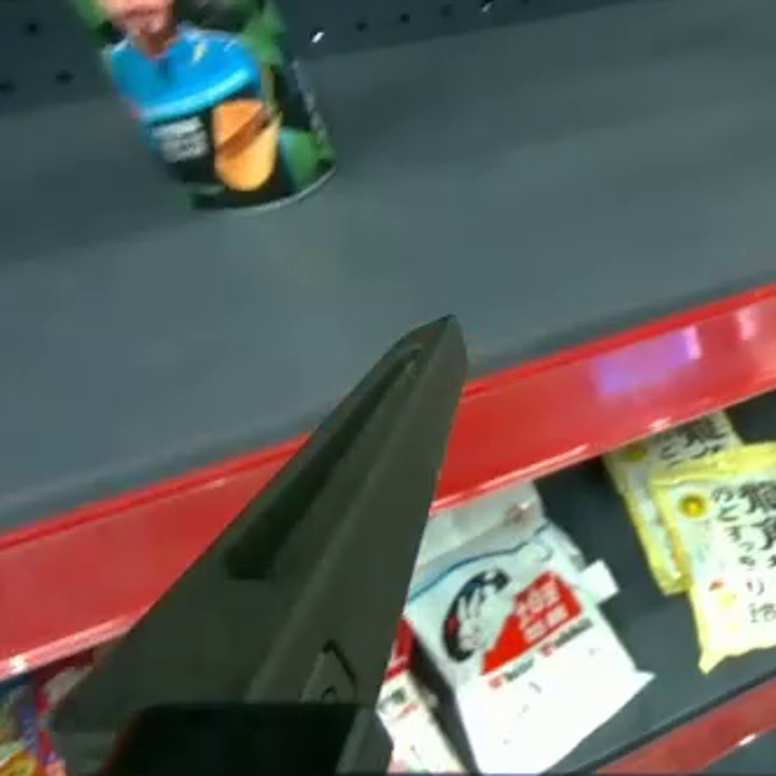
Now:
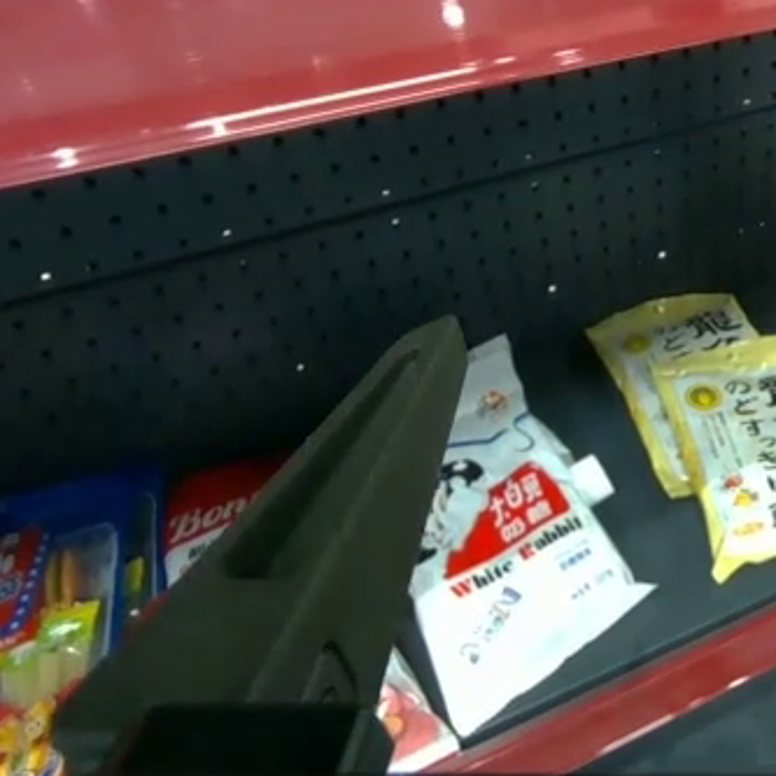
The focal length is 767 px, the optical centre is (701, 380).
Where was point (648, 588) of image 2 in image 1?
[648, 677]
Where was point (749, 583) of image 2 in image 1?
[731, 671]
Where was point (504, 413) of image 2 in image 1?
[526, 525]
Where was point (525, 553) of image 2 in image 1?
[545, 651]
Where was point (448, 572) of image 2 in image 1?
[484, 669]
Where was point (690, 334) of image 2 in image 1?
[682, 443]
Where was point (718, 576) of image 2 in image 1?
[704, 667]
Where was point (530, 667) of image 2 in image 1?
[551, 748]
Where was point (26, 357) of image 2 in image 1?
hidden
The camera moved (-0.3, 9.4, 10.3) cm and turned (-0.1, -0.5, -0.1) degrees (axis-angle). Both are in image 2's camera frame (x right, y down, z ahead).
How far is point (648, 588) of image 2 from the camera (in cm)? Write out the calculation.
In image 1: (648, 677)
Lens distortion: small
Corrected for the turn = (648, 677) rotated by (0.1, 0.5, 0.1) degrees = (654, 675)
Shift in y = 675 − 588 = 87 px
Pixels from centre = 675 − 380 = 295 px
Depth = (focal length × move down − pixels from centre × move ahead) / shift = (767 × 9.4 − 295 × 10.3) / 87 = (7209.8 − 3038.5) / 87 = 4171.3 / 87 = 47.9 cm
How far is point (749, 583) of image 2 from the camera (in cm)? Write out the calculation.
In image 1: (731, 671)
Lens distortion: small
Corrected for the turn = (731, 671) rotated by (0.1, 0.5, 0.1) degrees = (737, 670)
Shift in y = 670 − 583 = 87 px
Pixels from centre = 670 − 380 = 290 px
Depth = (focal length × move down − pixels from centre × move ahead) / shift = (767 × 9.4 − 290 × 10.3) / 87 = (7209.8 − 2987) / 87 = 4222.8 / 87 = 48.5 cm
